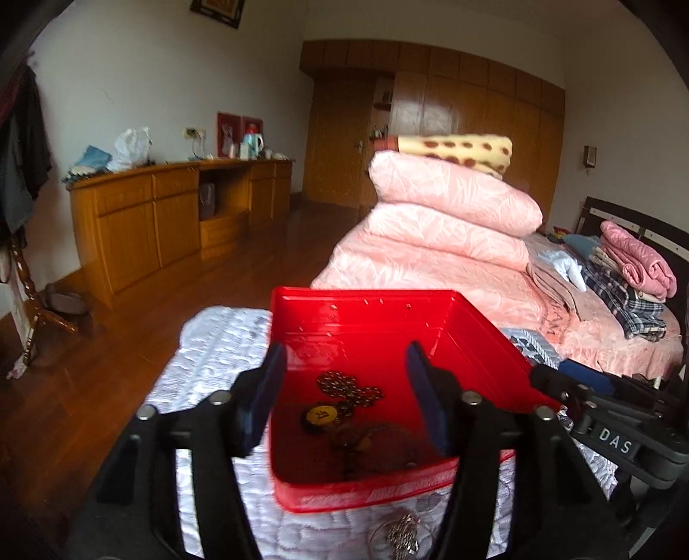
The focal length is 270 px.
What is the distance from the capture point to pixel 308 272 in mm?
1743

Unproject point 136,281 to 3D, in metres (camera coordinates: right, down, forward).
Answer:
(-1.173, -0.011, 1.140)

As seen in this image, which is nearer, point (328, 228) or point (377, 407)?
point (377, 407)

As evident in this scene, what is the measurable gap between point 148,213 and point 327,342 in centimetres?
140.4

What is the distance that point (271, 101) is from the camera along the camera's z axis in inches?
100.36

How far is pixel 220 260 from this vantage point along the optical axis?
169.4cm

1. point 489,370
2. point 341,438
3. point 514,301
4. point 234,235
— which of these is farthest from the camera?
point 234,235

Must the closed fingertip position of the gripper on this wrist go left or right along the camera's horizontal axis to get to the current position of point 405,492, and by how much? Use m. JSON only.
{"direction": "right", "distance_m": 0.042}

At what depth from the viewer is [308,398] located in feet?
0.797

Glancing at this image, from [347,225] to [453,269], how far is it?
229.6 centimetres

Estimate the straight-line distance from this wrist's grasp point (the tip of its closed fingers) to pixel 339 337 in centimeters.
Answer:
21.5

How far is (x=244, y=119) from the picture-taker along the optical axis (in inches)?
87.61

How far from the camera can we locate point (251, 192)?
2085mm

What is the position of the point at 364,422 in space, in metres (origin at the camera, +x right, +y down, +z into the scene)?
(0.017, 0.129, 0.221)

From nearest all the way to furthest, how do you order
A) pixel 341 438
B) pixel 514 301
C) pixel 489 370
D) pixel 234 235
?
1. pixel 341 438
2. pixel 489 370
3. pixel 514 301
4. pixel 234 235

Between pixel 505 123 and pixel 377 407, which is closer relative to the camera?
pixel 377 407

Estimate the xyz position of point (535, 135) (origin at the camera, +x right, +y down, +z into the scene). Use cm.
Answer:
(243.4, -190.0, 237.2)

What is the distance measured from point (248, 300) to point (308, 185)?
10.155ft

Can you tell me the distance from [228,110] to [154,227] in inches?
61.91

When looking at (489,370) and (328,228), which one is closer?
(489,370)

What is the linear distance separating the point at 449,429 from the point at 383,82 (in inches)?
155.75

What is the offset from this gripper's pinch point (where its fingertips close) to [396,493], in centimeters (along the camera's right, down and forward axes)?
(3.5, 11.2, 0.9)

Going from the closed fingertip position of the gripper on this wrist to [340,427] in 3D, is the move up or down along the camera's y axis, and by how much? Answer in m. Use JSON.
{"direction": "down", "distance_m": 0.095}

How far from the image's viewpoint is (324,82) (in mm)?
3231

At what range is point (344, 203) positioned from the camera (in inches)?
154.53

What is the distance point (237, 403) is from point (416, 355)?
0.075 m

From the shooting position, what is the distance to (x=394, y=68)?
2529 mm
